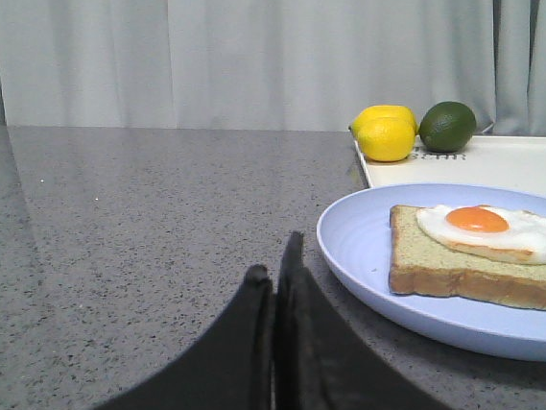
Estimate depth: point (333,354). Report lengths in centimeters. 7.8 centimeters
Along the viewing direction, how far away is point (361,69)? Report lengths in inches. 29.2 inches
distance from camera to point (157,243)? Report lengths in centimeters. 38.3 centimeters
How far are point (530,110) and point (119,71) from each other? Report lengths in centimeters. 66.0 centimeters
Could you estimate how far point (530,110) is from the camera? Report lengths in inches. 29.4 inches
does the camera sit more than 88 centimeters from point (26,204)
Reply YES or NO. NO
